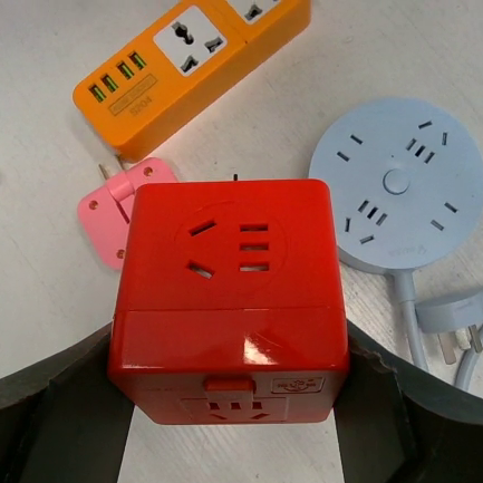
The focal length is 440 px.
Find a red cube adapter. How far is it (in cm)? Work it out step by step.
Pixel: (230, 320)
Edge pixels: (117, 304), (342, 300)
Span in the image = √((342 − 117)² + (304 − 300)²) = 225 px
Real span ≈ 5.7 cm
Distance from the camera = focal length × real span / span in the image = 440 × 5.7 / 225 = 11.1 cm
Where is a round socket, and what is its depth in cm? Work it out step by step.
Pixel: (399, 162)
Edge pixels: (370, 101), (432, 262)
Span in the image = √((432 − 370)² + (262 − 101)²) = 173 px
Real span ≈ 9.9 cm
Distance from the camera = focal length × real span / span in the image = 440 × 9.9 / 173 = 25.2 cm
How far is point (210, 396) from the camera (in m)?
0.114
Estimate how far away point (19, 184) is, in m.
0.292
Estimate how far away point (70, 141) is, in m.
0.292
